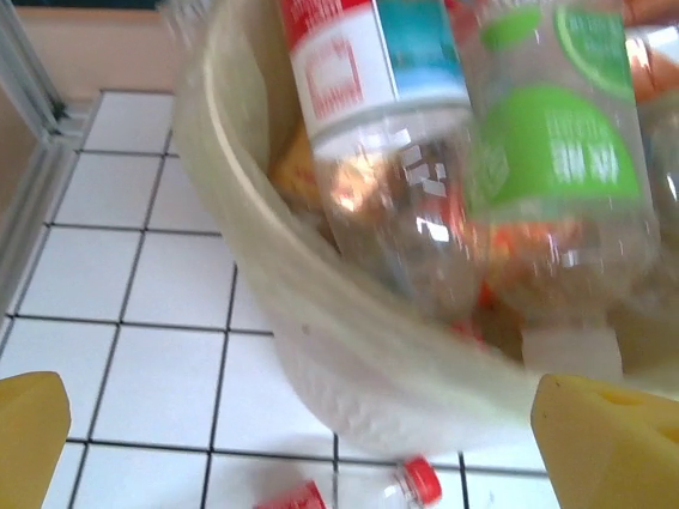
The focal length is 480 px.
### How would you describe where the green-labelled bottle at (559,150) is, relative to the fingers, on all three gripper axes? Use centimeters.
Right by 9.1 cm; up by 2.2 cm; forward by 9.0 cm

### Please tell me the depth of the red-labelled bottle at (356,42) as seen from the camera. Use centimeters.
16.1 cm

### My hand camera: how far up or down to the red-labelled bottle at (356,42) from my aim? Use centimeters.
Up by 5.6 cm

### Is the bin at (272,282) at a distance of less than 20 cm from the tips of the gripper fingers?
Yes

